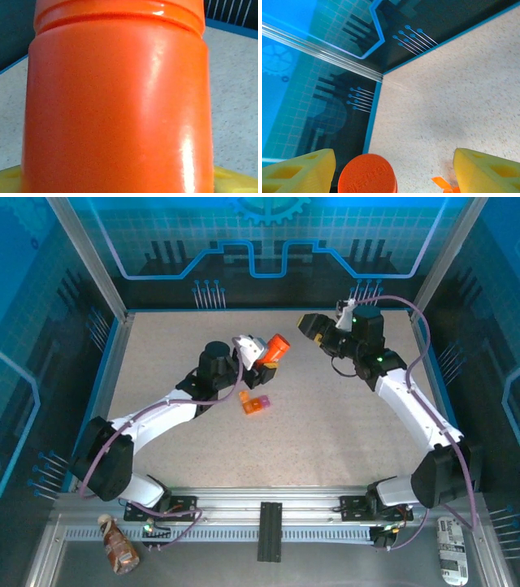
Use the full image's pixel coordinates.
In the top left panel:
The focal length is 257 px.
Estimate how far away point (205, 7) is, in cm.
66.6
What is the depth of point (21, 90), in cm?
49.0
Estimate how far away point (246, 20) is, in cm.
62.1
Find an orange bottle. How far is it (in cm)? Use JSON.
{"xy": [117, 110], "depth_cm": 5.2}
